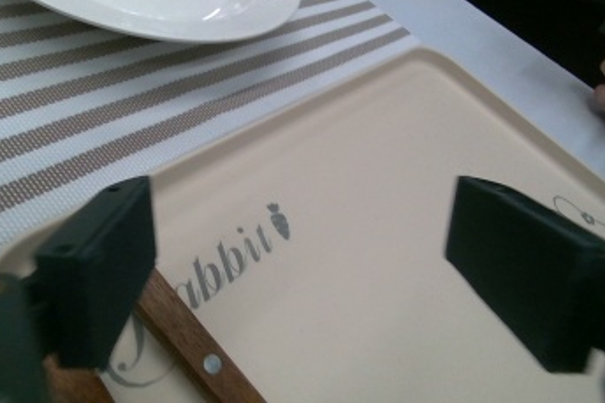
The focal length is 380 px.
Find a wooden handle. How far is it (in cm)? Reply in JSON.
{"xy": [180, 333], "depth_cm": 13.3}
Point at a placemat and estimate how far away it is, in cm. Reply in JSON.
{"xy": [46, 106], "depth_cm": 18.5}
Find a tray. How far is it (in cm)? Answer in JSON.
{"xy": [301, 210], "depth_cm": 19.7}
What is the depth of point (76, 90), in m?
0.197
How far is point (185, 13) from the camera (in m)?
0.266
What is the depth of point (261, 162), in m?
0.205
